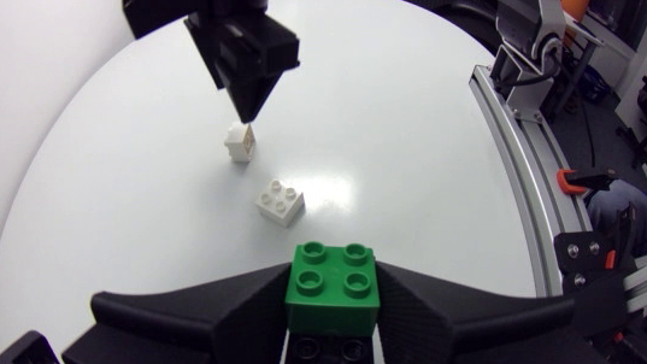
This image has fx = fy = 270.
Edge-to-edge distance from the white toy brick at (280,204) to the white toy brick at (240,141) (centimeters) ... 5.0
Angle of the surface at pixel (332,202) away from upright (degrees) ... 90
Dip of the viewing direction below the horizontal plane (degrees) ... 56
